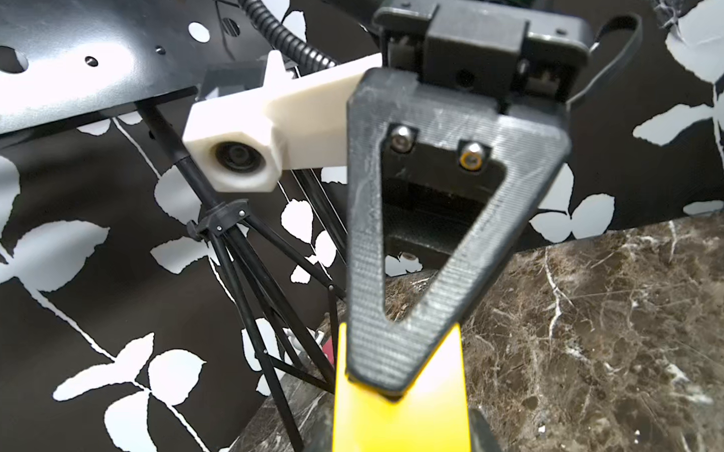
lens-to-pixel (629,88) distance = 473 millimeters
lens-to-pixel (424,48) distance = 98 millimeters
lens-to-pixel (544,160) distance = 86 millimeters
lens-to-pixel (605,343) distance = 351 millimeters
